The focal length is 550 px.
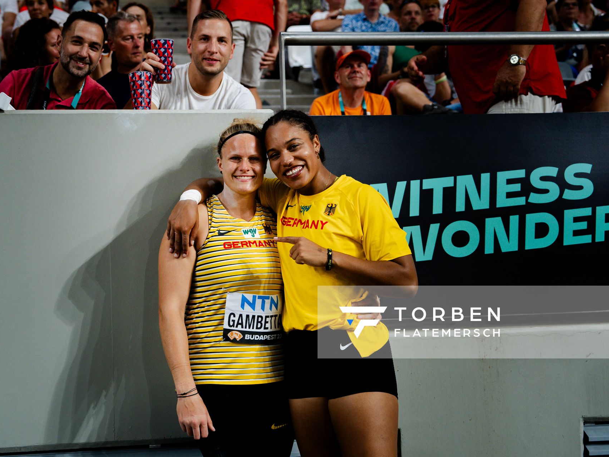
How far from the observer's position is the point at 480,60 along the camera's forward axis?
339 centimetres

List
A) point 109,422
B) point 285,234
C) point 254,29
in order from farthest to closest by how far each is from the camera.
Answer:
point 254,29, point 109,422, point 285,234

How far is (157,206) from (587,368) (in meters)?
2.50

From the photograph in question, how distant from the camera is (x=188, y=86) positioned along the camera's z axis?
136 inches

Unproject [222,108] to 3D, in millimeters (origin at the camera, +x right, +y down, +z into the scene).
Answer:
(-497, -729, 3372)

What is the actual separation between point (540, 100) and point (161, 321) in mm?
2495

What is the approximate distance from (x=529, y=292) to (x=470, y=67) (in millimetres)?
1432

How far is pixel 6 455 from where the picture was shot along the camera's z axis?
2.90 m

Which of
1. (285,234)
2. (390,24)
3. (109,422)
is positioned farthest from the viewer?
(390,24)

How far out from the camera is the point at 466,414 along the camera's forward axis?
2.97 metres

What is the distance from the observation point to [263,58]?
4830 mm

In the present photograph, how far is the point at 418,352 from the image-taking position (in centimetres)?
296

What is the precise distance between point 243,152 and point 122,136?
0.84 meters

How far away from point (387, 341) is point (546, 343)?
3.82ft

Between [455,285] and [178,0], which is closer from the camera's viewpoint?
[455,285]

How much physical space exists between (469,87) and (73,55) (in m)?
2.44

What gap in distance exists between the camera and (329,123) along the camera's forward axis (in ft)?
9.85

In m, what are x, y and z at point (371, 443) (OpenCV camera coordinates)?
(0.27, 0.86, 2.19)

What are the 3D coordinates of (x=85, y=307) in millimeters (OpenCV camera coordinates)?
(-1153, 417, 2931)

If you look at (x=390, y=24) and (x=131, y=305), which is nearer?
(x=131, y=305)

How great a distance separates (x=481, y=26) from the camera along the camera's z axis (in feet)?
11.2

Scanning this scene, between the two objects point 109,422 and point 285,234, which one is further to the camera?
point 109,422

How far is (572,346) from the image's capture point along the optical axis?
9.85ft
